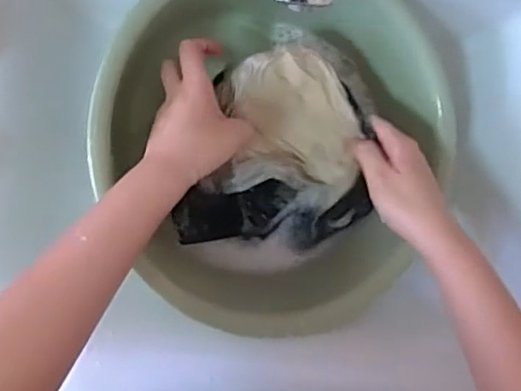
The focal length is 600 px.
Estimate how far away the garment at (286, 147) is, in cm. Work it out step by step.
Edge pixels: (297, 38), (297, 253)
True size ~ 18.7 cm
Size in the image = 253 - 38 = 215 px
Depth = focal length * true size / size in the image = 600 * 18.7 / 215 = 52.2 cm
